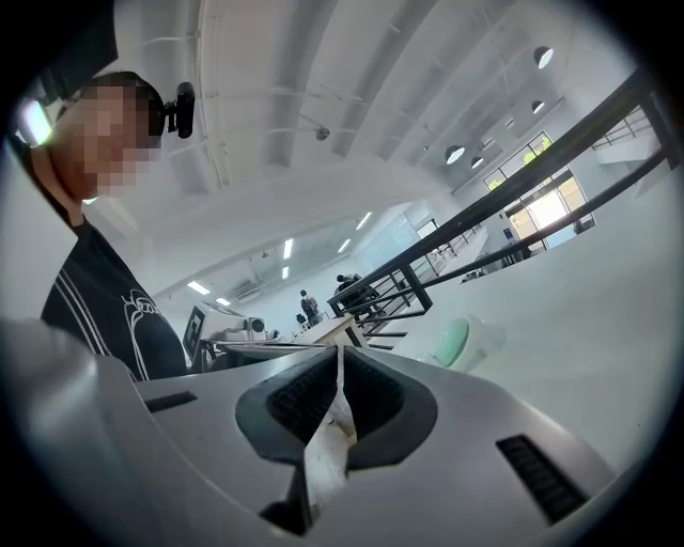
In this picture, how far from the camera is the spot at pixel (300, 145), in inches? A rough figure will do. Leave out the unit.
102
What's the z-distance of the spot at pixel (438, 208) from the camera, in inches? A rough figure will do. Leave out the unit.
192
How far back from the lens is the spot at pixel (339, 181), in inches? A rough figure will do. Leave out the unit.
126
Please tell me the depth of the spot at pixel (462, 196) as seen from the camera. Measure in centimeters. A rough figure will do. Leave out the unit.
537
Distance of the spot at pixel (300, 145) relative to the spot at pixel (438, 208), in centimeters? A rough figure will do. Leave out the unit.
471
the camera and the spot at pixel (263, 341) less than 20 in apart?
Yes.
